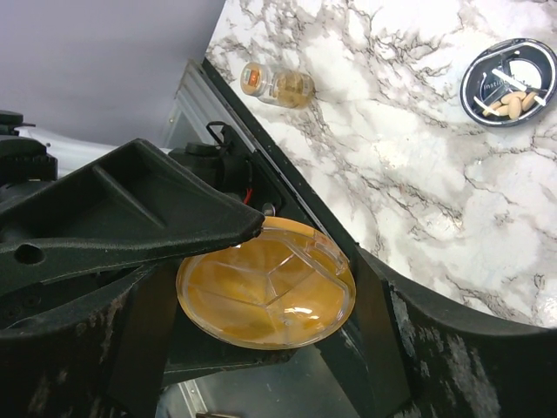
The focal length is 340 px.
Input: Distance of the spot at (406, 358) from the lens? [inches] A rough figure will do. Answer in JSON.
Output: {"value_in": 3}
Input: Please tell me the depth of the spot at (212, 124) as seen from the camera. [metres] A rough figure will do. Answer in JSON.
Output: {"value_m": 0.59}
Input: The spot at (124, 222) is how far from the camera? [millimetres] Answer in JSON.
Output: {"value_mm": 130}
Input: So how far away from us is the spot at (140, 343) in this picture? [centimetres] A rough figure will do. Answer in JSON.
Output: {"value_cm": 10}
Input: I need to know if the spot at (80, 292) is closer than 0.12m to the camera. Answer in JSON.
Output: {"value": false}
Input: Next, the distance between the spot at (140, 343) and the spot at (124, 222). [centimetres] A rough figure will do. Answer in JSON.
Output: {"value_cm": 5}
